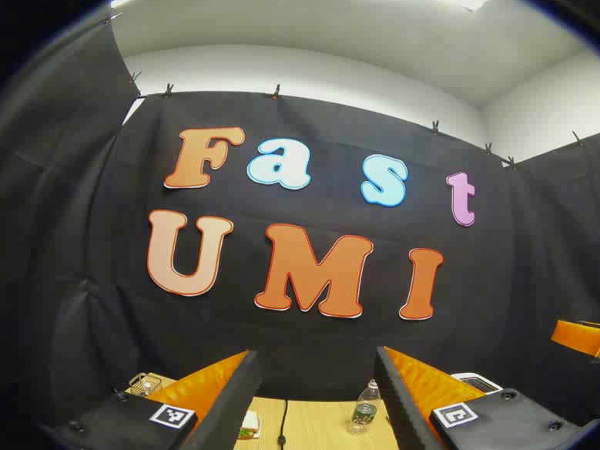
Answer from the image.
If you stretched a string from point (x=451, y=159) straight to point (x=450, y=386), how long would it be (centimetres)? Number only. 108.6
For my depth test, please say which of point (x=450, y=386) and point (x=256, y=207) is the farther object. point (x=256, y=207)
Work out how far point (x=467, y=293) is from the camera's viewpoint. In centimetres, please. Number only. 77.2
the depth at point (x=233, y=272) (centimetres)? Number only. 74.3
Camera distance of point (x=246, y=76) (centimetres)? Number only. 138.0
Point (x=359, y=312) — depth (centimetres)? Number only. 73.7
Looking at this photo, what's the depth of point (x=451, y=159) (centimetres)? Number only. 89.1
